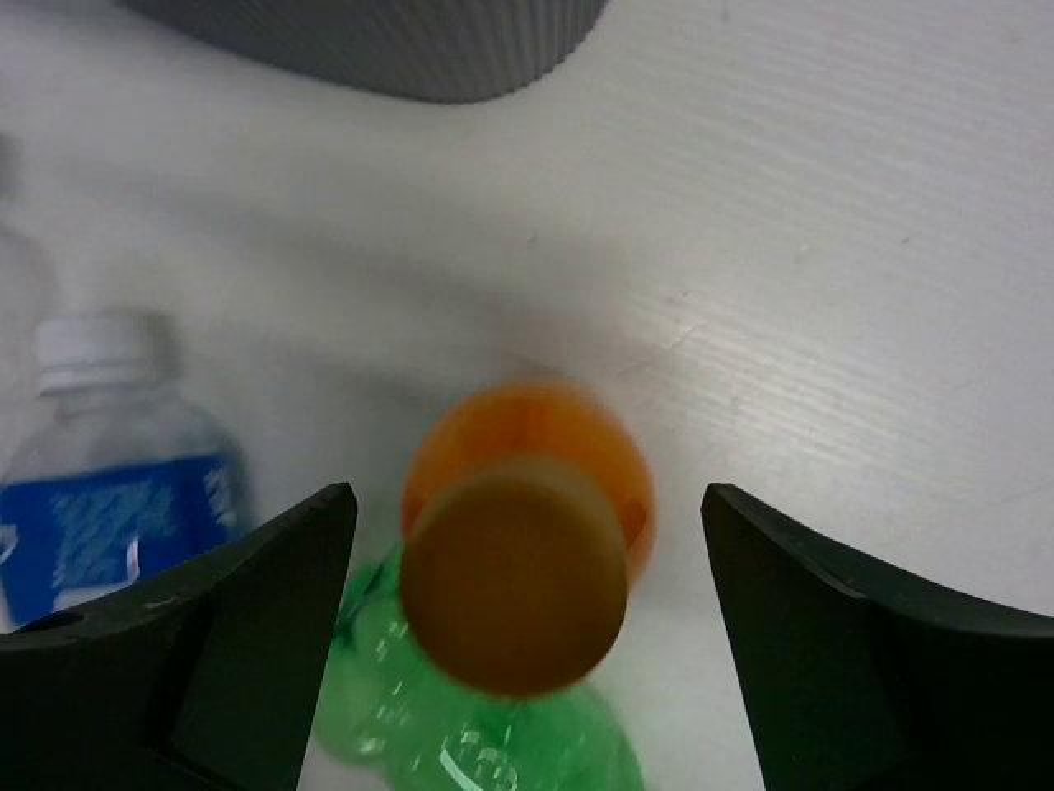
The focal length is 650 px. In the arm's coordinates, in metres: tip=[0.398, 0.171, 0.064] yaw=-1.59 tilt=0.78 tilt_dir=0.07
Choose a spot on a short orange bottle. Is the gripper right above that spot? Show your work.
Short orange bottle: at (529, 498)
Where the gripper would land: (526, 501)
Offset right in the picture ≈ 0.005 m
Offset up in the picture ≈ 0.011 m
Picture right, in the arm's axes = (cos(yaw), sin(yaw)) = (cos(-1.59), sin(-1.59)) = (-0.019, -1.000)
Picture up, in the arm's axes = (-sin(yaw), cos(yaw)) = (1.000, -0.019)
Move = offset right × picture right + offset up × picture up = 0.005 × (-0.019, -1.000) + 0.011 × (1.000, -0.019) = (0.011, -0.005) m
Target = tip + move = (0.398, 0.171) + (0.011, -0.005) = (0.409, 0.166) m
Length of the move = √(0.011² + (-0.005)²) = 0.012 m
Lined up (within 0.02 m)? 0.012 < 0.02, so yes
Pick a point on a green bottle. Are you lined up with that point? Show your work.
Green bottle: at (392, 716)
Where the gripper would land: (526, 501)
Offset right in the picture ≈ -0.043 m
Offset up in the picture ≈ -0.070 m
Picture right, in the arm's axes = (cos(yaw), sin(yaw)) = (cos(-1.59), sin(-1.59)) = (-0.019, -1.000)
Picture up, in the arm's axes = (-sin(yaw), cos(yaw)) = (1.000, -0.019)
Move = offset right × picture right + offset up × picture up = -0.043 × (-0.019, -1.000) + (-0.070) × (1.000, -0.019) = (-0.069, 0.044) m
Target = tip + move = (0.398, 0.171) + (-0.069, 0.044) = (0.329, 0.215) m
Length of the move = √((-0.069)² + 0.044²) = 0.082 m
Lined up (within 0.02 m)? 0.082 ≥ 0.02, so no
